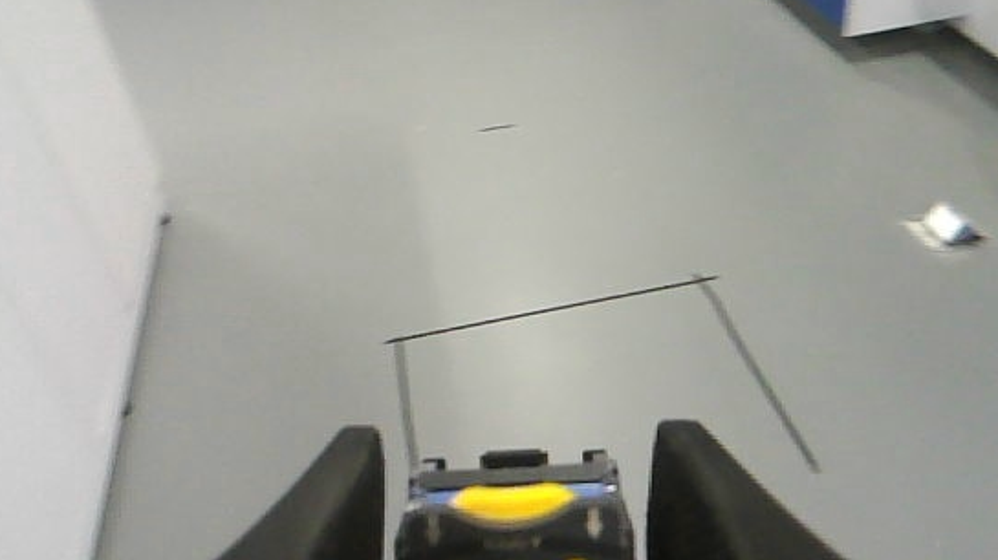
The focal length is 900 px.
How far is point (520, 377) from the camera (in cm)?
157.9
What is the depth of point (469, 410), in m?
1.531
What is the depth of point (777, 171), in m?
2.103
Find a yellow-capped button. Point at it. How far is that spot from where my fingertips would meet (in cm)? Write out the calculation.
Where the fingertips would meet: pixel (522, 485), depth: about 12.0 cm
Yellow-capped button: pixel (530, 500), depth: about 11.5 cm
Forward = object depth - fingertip depth = 11.5 - 12.0 = -0.5 cm
Right of the fingertips: about 0.1 cm
Down from the fingertips: about 0.1 cm
Straight-line distance = sqrt(forward^2 + right^2 + down^2) = sqrt((-0.5)^2 + 0.1^2 + 0.1^2) = 0.5 cm
